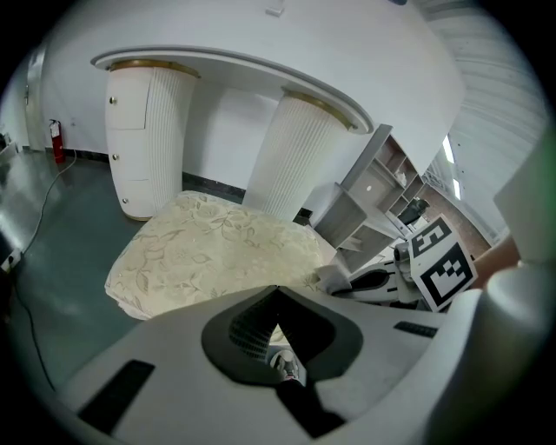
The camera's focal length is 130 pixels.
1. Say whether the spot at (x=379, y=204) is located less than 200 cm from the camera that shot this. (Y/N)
Y
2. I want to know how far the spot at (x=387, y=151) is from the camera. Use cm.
84.3 cm
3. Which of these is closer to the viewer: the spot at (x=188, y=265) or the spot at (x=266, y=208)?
The spot at (x=188, y=265)
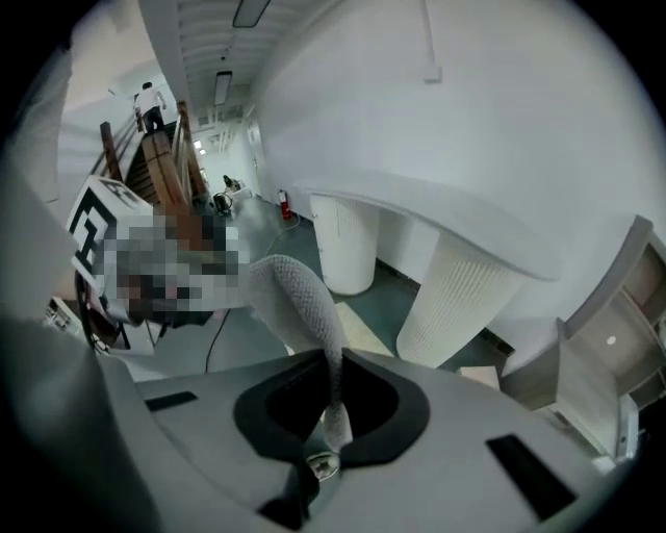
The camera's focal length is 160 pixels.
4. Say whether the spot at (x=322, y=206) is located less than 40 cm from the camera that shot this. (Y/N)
N
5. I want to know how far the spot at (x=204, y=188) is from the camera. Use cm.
203.3 cm
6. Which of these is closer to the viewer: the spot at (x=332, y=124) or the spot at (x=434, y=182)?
The spot at (x=434, y=182)
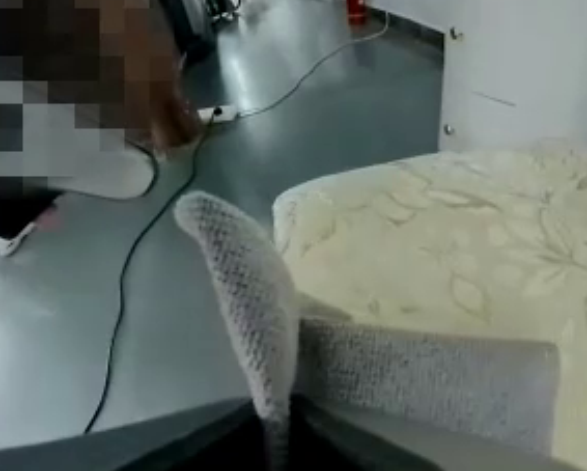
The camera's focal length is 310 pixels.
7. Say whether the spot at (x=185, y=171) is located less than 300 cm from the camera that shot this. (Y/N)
Y
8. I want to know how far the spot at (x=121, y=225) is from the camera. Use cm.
93.9 cm
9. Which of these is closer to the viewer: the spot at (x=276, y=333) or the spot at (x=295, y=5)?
The spot at (x=276, y=333)
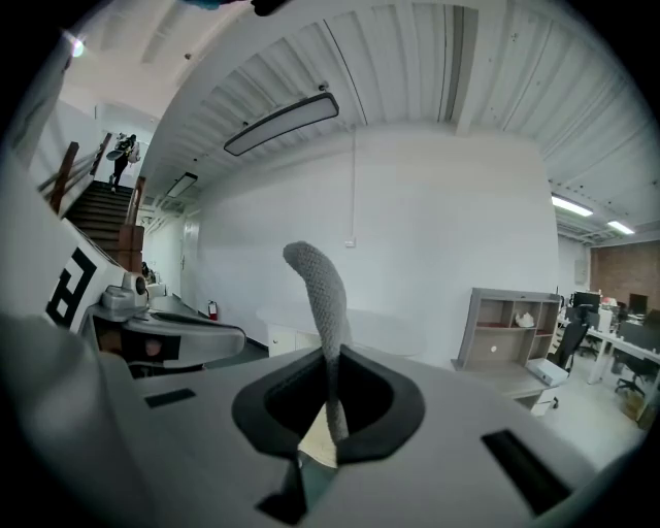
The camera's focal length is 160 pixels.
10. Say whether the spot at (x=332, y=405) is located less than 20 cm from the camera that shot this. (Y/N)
Y
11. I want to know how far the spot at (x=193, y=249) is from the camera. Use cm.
261.9 cm
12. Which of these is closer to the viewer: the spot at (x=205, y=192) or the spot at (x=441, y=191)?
The spot at (x=441, y=191)
